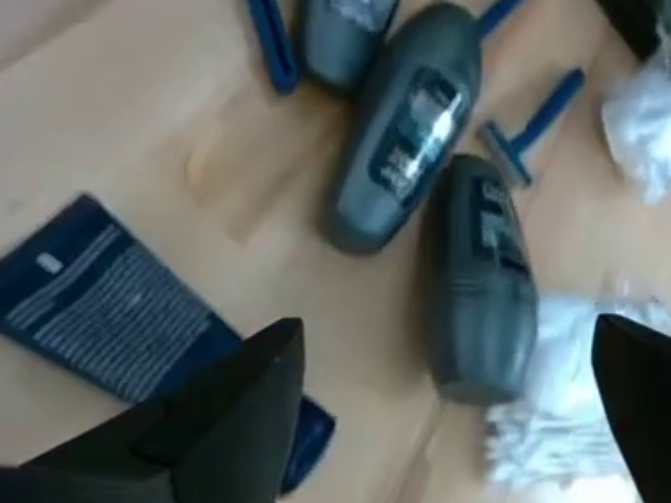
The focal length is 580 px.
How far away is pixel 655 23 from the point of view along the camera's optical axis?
0.386m

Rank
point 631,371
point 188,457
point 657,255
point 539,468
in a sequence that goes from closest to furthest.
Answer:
point 188,457 < point 631,371 < point 539,468 < point 657,255

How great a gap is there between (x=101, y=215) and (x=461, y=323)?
0.123 meters

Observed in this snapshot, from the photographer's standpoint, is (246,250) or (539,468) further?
(539,468)

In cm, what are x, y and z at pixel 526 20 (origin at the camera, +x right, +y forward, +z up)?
(11.6, 33.6, 14.0)

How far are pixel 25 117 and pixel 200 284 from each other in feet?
0.231

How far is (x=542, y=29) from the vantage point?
1.124ft

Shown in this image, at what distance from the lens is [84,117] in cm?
19.0

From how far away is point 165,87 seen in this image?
207 millimetres

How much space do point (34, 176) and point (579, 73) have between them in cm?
30.2

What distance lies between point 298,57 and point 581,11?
0.807ft

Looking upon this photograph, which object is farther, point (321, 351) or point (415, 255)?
point (415, 255)

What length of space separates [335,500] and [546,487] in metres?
0.109

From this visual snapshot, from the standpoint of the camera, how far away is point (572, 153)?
325 millimetres

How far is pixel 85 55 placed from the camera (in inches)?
7.71

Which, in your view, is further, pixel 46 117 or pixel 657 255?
pixel 657 255

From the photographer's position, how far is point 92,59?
197 mm

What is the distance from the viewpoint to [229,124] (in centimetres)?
21.6

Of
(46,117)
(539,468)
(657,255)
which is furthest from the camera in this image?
(657,255)

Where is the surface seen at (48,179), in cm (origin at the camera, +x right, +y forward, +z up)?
(-8.3, 18.0, 2.1)

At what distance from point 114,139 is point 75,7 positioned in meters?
0.046

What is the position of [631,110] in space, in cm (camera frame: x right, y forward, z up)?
(18.3, 33.5, 8.7)

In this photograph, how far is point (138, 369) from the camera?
0.535 feet
